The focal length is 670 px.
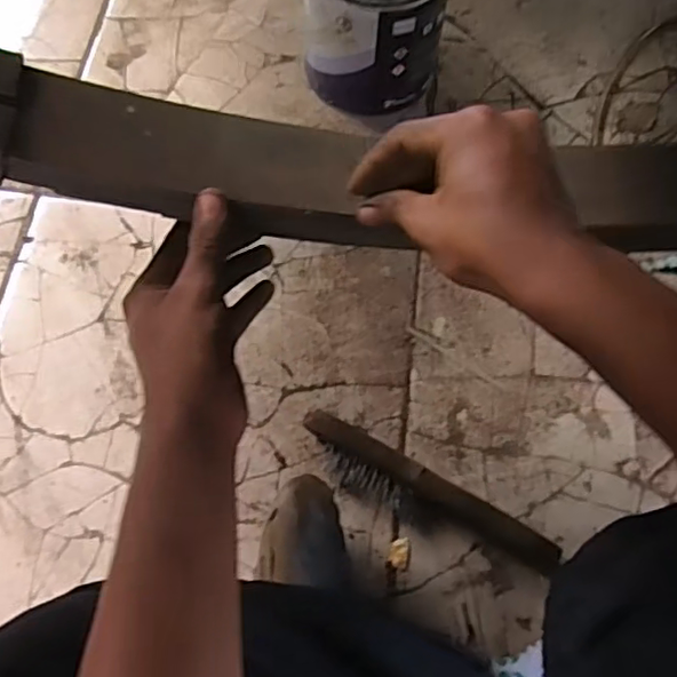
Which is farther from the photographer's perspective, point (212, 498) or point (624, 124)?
point (624, 124)

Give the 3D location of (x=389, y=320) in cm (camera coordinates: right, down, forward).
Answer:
(5.0, -1.8, 65.1)

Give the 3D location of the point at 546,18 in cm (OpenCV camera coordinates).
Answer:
(24.8, -38.2, 76.5)

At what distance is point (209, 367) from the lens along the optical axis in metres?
0.350

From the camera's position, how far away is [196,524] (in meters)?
0.333

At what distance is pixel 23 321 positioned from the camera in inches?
25.32

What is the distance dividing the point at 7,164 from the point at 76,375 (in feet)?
1.050

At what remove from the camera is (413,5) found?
600 mm

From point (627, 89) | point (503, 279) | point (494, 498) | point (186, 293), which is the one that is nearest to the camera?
point (503, 279)

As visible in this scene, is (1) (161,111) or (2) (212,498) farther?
(1) (161,111)

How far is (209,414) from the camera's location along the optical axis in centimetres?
35.0

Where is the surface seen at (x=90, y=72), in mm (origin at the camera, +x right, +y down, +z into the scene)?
(-278, -299, 741)

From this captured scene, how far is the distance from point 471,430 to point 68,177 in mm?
406

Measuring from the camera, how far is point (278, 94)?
732 millimetres

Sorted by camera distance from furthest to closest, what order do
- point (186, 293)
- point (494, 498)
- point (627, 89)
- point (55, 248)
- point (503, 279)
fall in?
point (627, 89)
point (55, 248)
point (494, 498)
point (186, 293)
point (503, 279)

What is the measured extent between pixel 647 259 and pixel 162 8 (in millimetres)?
618

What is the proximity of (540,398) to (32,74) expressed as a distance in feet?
1.596

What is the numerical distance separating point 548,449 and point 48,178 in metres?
0.466

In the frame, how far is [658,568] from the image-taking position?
0.477m

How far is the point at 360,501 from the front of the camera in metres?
0.590

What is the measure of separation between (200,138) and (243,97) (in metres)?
0.367

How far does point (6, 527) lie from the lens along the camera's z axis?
580 mm

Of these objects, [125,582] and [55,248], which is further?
[55,248]
